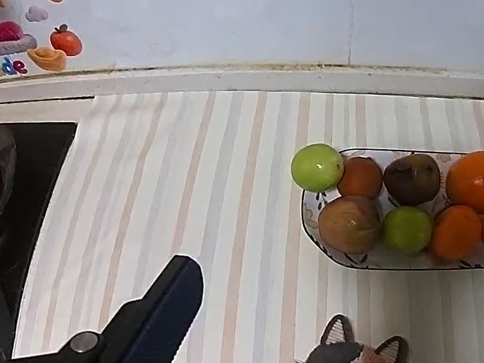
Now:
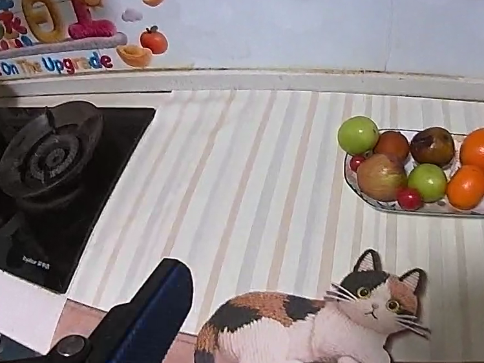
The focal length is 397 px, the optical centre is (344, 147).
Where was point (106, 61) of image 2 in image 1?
[19, 67]
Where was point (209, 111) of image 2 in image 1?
[136, 124]
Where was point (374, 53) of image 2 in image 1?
[335, 44]
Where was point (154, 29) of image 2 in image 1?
[64, 28]
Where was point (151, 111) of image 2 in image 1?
[72, 126]
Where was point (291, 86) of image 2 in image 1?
[233, 85]
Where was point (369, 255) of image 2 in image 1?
[338, 323]
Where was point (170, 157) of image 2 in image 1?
[94, 192]
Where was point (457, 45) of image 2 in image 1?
[441, 34]
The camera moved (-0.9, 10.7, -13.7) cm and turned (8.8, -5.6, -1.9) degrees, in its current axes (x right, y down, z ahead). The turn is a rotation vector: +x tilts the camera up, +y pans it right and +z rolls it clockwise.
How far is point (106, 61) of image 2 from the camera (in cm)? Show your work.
Same point in image 1: (19, 67)
Lens distortion: too large to triangulate
Depth by eye ≈ 72.7 cm
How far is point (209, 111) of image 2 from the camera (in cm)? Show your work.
Same point in image 1: (136, 124)
Lens distortion: too large to triangulate
Depth by eye ≈ 70.7 cm
